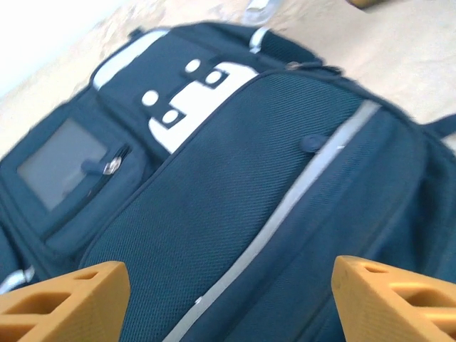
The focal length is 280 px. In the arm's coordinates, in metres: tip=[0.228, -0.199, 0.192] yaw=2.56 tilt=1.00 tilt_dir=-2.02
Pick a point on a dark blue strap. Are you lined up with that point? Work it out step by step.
Dark blue strap: at (444, 127)
Going straight down, the gripper lands at: (252, 293)
Offset right in the picture ≈ 0.193 m
Offset up in the picture ≈ 0.162 m
Picture right, in the arm's axes = (cos(yaw), sin(yaw)) = (cos(2.56), sin(2.56)) = (-0.836, 0.549)
Picture up, in the arm's axes = (-sin(yaw), cos(yaw)) = (-0.549, -0.836)
Move = offset right × picture right + offset up × picture up = 0.193 × (-0.836, 0.549) + 0.162 × (-0.549, -0.836) = (-0.250, -0.029) m
Goal = tip + move = (0.228, -0.199) + (-0.250, -0.029) = (-0.022, -0.228) m
Distance to move = √((-0.250)² + (-0.029)²) = 0.252 m
Lined up (within 0.02 m)? 0.252 ≥ 0.02, so no
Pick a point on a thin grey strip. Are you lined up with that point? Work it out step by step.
Thin grey strip: at (352, 126)
Going straight down, the gripper lands at: (252, 293)
Offset right in the picture ≈ 0.071 m
Offset up in the picture ≈ 0.097 m
Picture right, in the arm's axes = (cos(yaw), sin(yaw)) = (cos(2.56), sin(2.56)) = (-0.836, 0.549)
Picture up, in the arm's axes = (-sin(yaw), cos(yaw)) = (-0.549, -0.836)
Move = offset right × picture right + offset up × picture up = 0.071 × (-0.836, 0.549) + 0.097 × (-0.549, -0.836) = (-0.113, -0.042) m
Goal = tip + move = (0.228, -0.199) + (-0.113, -0.042) = (0.115, -0.241) m
Distance to move = √((-0.113)² + (-0.042)²) = 0.121 m
Lined up (within 0.02 m)? 0.121 ≥ 0.02, so no
